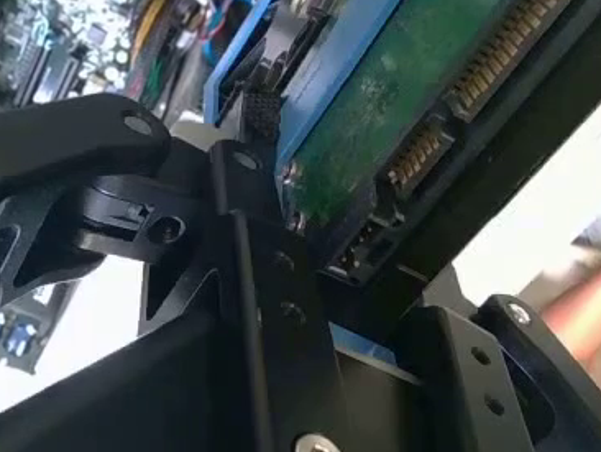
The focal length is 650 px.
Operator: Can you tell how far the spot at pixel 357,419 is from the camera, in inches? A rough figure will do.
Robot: 3
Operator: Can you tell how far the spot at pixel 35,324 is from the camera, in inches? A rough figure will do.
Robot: 17
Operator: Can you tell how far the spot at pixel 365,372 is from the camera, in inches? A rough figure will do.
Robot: 4
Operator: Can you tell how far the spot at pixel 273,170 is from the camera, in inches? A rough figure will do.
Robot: 5
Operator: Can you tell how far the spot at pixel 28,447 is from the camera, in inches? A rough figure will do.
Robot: 2
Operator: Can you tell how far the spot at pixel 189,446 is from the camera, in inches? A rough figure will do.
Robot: 3
